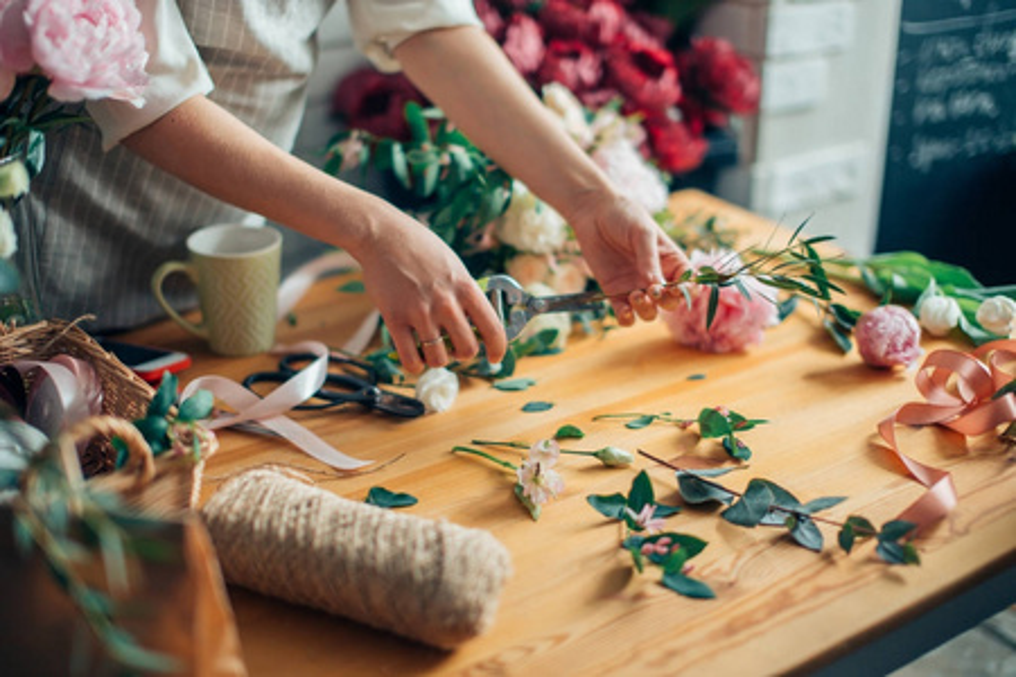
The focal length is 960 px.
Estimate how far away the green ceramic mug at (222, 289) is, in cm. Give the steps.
Endpoints: (227, 223), (227, 356)
Real span ≈ 16.1 cm
Apparent span = 356 − 223 = 133 px
Distance from the camera = focal length × real span / apparent span = 960 × 16.1 / 133 = 116.2 cm
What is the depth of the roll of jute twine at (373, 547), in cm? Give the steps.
Endpoints: (200, 510), (500, 601)
Real span ≈ 23.0 cm
Apparent span = √((500 − 200)² + (601 − 510)²) = 313 px
Distance from the camera = focal length × real span / apparent span = 960 × 23.0 / 313 = 70.5 cm
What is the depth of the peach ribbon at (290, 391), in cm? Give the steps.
Endpoints: (333, 252), (334, 469)
Real span ≈ 23.0 cm
Apparent span = √((334 − 333)² + (469 − 252)²) = 217 px
Distance from the camera = focal length × real span / apparent span = 960 × 23.0 / 217 = 101.8 cm
